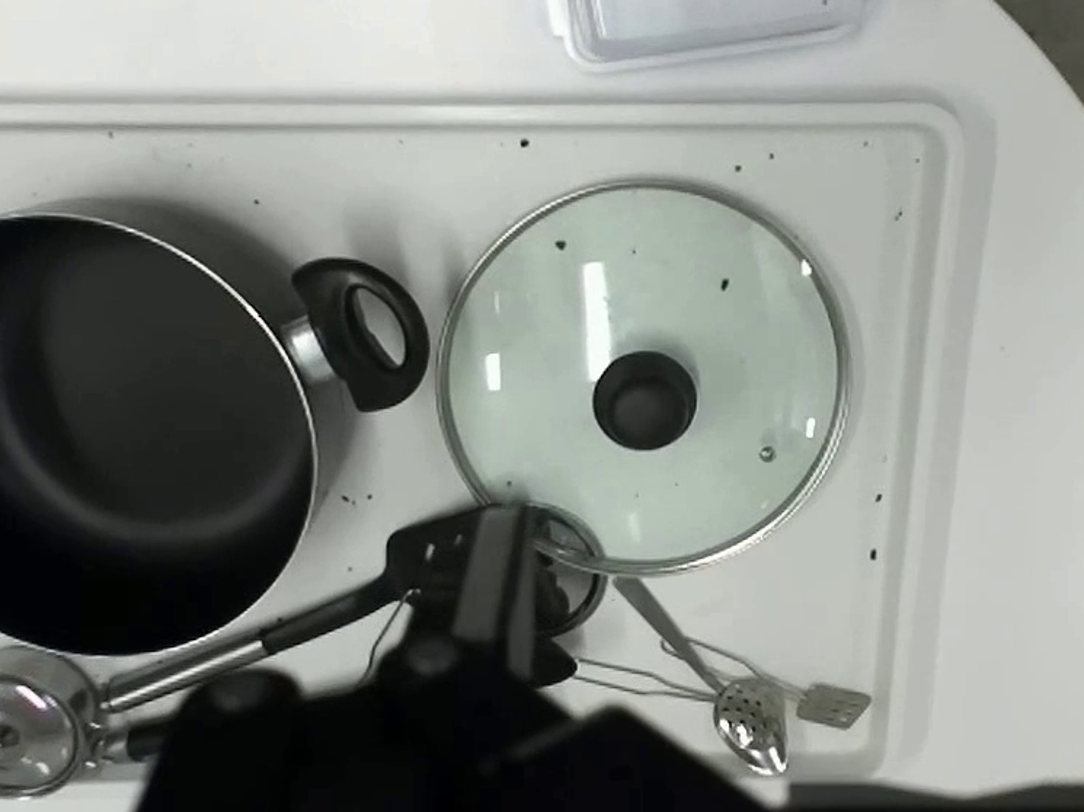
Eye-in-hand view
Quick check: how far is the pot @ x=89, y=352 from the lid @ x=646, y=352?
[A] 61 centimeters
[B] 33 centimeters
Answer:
B
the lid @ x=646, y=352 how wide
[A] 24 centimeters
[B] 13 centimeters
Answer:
A
